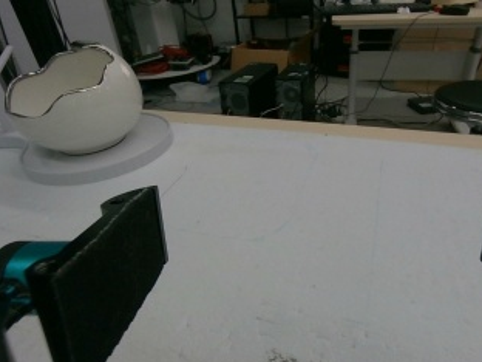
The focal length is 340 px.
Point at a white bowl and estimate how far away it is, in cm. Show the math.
Pixel: (74, 101)
Opposite edges: (22, 134), (133, 72)
Span in the image = √((133 - 22)² + (134 - 72)²) = 127 px
Actual span ≈ 12.5 cm
Depth = focal length · actual span / span in the image = 340 · 12.5 / 127 = 33.5 cm
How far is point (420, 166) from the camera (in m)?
0.34
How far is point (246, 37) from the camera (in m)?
3.04
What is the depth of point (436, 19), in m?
1.09
